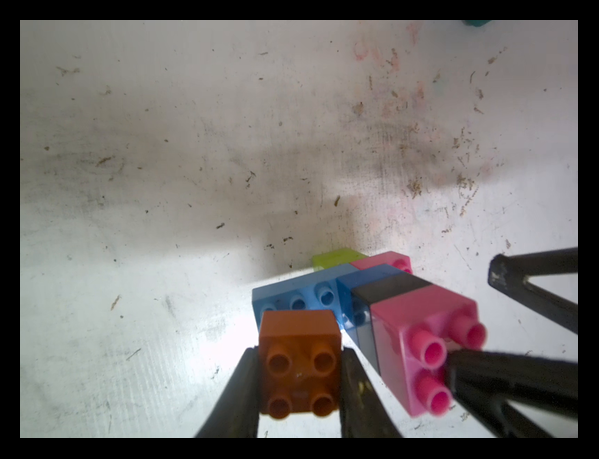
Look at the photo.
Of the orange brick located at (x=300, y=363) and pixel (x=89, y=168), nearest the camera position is the orange brick located at (x=300, y=363).
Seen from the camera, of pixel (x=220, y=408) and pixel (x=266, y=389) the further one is pixel (x=266, y=389).
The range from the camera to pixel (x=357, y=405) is 0.066 meters.
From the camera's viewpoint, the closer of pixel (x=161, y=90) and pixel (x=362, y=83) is pixel (x=161, y=90).
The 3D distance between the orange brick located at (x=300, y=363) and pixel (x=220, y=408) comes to 0.031 meters.
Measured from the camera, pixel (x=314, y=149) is 0.180 meters away.
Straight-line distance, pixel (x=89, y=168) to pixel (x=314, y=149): 0.153 meters.
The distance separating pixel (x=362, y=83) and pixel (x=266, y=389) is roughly 0.200 meters.
